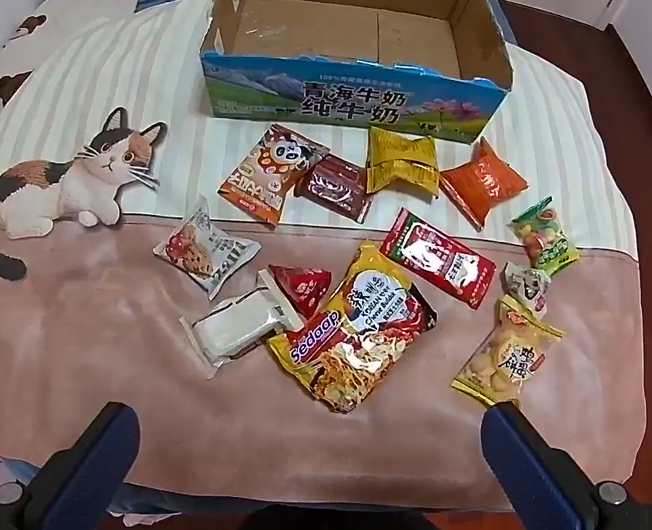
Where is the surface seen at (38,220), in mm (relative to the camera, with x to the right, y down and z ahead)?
(-366, -61, 436)

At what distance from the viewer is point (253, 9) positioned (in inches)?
21.22

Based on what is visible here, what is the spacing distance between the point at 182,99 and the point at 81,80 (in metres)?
0.182

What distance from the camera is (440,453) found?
1.299 feet

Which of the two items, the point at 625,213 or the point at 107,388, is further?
the point at 625,213

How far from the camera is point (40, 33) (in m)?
0.892

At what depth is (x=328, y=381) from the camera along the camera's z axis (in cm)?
41.8

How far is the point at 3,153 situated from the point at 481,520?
1.464m

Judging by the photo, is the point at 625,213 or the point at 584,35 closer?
the point at 625,213

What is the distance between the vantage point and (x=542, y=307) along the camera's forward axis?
1.487 feet

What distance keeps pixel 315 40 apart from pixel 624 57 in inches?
92.49

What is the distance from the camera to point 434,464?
392mm

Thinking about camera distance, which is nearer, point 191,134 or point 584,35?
point 191,134

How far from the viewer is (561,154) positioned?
52.4 cm

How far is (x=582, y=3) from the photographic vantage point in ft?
5.621

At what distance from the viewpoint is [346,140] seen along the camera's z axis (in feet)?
1.619

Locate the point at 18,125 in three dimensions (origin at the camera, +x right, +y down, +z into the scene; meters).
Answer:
(-0.448, -0.212, 0.462)

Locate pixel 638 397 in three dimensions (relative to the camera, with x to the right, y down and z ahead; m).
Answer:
(0.446, 0.180, 0.442)

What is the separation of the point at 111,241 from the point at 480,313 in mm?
449

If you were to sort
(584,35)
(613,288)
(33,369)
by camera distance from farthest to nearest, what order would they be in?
1. (584,35)
2. (613,288)
3. (33,369)

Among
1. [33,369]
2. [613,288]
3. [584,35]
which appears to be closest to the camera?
[33,369]

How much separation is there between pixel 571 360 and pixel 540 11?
2296 mm

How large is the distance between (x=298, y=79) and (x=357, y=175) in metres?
0.134
